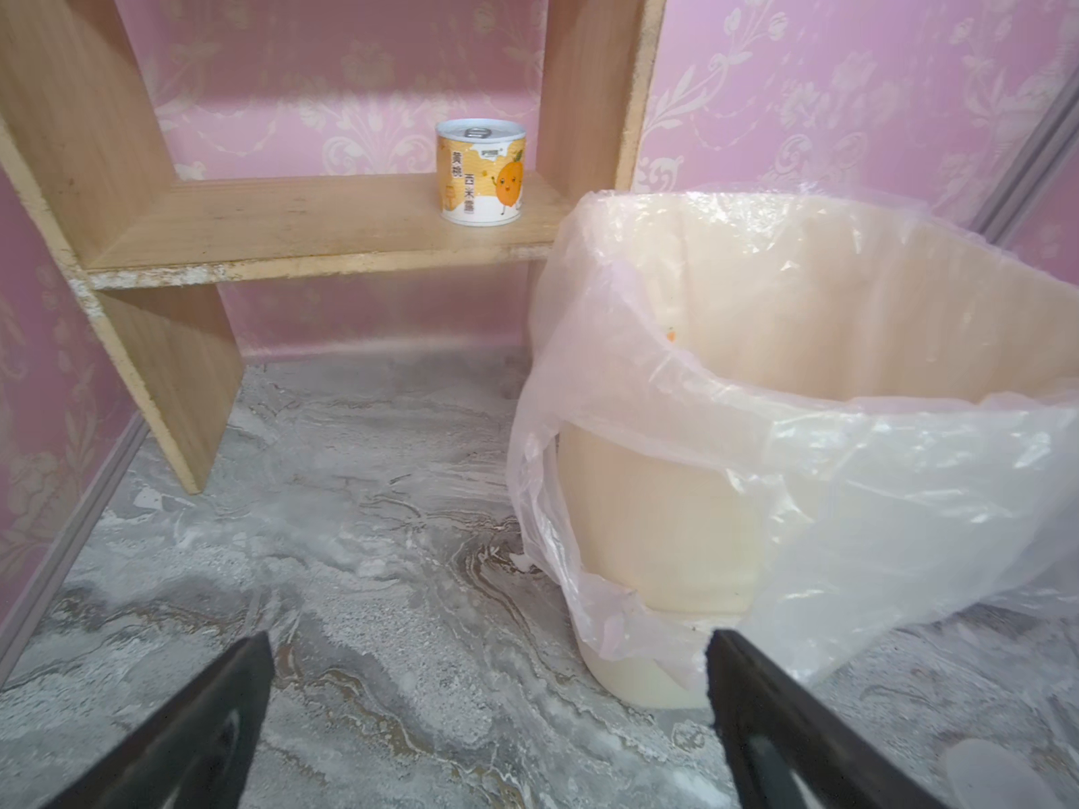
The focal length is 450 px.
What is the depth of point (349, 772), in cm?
28.3
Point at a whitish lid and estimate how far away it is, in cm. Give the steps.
Pixel: (474, 130)
Opposite edges: (436, 129), (525, 131)
Size in pixels = sqrt((525 - 436)^2 + (131 - 129)^2) = 89 px
True size ≈ 7.0 cm
Depth = focal length * true size / size in pixels = 450 * 7.0 / 89 = 35.4 cm
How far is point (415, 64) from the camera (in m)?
0.47
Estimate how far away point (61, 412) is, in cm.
46.7
